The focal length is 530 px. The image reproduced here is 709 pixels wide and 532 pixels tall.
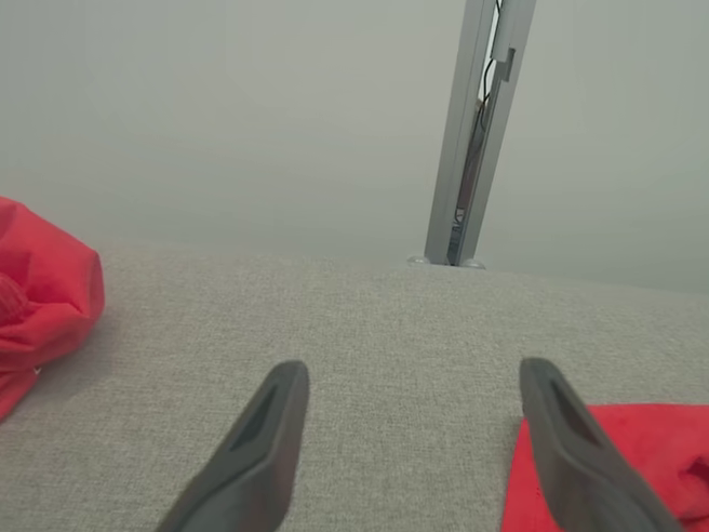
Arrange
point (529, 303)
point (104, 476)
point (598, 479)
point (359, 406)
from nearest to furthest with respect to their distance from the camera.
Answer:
1. point (598, 479)
2. point (104, 476)
3. point (359, 406)
4. point (529, 303)

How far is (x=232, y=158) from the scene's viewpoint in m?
0.647

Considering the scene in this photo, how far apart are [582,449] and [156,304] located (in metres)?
0.275

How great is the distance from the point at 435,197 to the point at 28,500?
54.6 cm

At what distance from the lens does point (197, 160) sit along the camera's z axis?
0.650 meters

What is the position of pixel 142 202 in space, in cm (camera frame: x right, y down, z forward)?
(-24.5, -7.2, 67.7)

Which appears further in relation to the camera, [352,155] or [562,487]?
[352,155]

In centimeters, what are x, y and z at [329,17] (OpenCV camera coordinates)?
(-2.2, -24.9, 57.9)

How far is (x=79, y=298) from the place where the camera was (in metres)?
0.238

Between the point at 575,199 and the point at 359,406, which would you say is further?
the point at 575,199

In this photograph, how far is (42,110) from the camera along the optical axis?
0.630 m

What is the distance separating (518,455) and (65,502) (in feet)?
0.561

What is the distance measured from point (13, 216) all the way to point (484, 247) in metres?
0.545

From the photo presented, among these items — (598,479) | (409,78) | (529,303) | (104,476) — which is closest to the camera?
(598,479)

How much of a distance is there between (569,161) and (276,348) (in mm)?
499

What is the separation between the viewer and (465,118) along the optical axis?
0.622 m

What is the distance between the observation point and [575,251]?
690 mm

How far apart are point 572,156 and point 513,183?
0.075 metres

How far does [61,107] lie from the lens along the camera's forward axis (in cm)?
62.8

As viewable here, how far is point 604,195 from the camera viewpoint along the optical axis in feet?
2.138

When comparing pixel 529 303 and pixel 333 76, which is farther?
pixel 333 76

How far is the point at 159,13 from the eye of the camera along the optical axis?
1.914ft

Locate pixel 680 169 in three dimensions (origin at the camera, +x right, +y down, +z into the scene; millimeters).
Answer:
(401, -122, 627)
